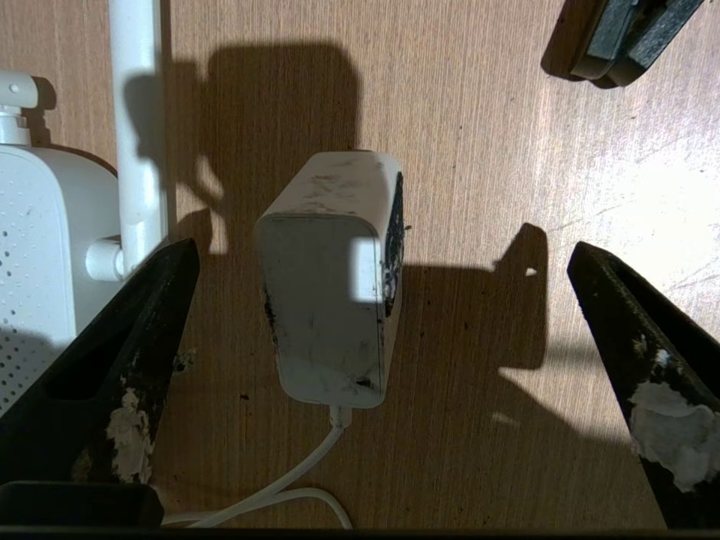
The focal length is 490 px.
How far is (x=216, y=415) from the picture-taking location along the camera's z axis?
0.667 ft

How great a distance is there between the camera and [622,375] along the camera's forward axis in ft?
0.32

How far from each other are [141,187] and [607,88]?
0.15m

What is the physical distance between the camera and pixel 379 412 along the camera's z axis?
0.19 m

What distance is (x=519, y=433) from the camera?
0.584 feet

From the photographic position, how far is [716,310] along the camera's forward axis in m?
0.16

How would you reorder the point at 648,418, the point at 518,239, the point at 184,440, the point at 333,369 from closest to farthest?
the point at 648,418, the point at 333,369, the point at 518,239, the point at 184,440

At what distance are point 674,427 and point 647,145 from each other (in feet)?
0.34

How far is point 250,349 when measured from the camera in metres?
0.20

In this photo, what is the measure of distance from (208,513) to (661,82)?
0.24m

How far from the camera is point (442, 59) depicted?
0.539 ft

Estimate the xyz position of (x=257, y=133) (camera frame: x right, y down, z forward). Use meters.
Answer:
(-0.038, -0.050, 0.179)

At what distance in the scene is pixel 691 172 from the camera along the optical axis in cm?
15.3

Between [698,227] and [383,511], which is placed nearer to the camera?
[698,227]

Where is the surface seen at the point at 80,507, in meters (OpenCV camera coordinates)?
(-0.033, 0.028, 0.055)

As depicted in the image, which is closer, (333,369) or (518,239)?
(333,369)

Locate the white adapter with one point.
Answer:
(328, 300)

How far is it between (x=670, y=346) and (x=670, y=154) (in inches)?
3.73
